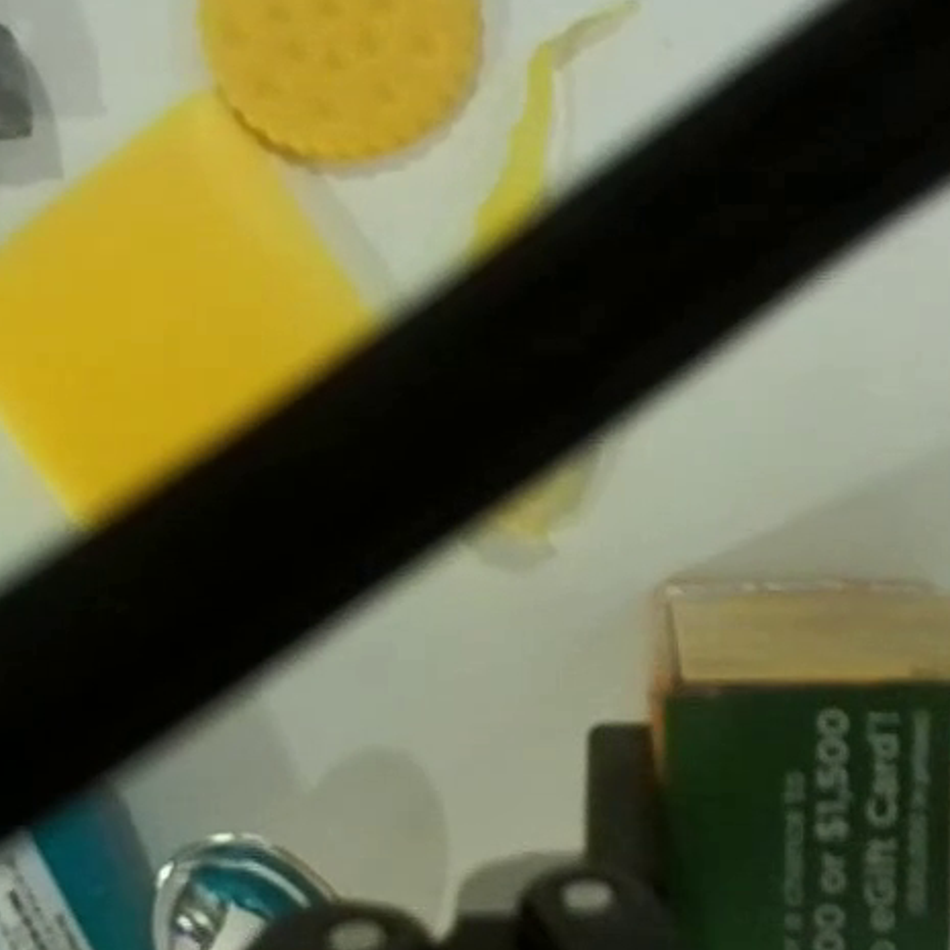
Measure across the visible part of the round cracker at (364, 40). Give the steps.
Real span ≈ 4.8 cm
Opposite edges: (201, 40), (483, 40)
Apparent span = 483 − 201 = 282 px
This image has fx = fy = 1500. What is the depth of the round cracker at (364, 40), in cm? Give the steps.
Depth = focal length × real span ÷ apparent span = 1500 × 4.8 ÷ 282 = 25.5 cm
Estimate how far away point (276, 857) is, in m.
0.26
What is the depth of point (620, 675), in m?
0.27
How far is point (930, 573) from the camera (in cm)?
26.6
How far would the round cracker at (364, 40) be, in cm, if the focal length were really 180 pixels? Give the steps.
Depth = focal length × real span ÷ apparent span = 180 × 4.8 ÷ 282 = 3.1 cm
